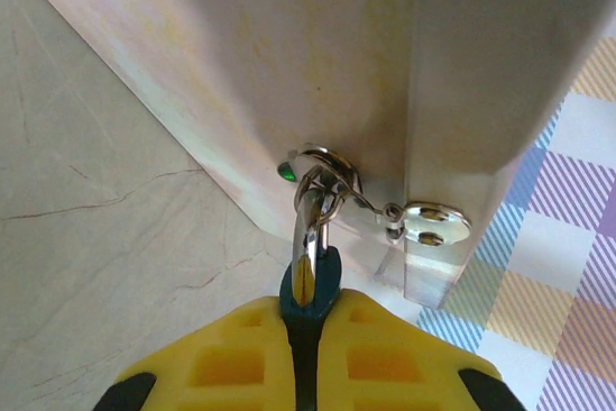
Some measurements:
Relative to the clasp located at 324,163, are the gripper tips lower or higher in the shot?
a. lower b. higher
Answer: a
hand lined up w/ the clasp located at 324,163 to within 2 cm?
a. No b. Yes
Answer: a
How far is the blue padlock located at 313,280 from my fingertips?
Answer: 0.6 in.
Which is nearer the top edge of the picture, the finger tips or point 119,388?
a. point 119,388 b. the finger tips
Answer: b
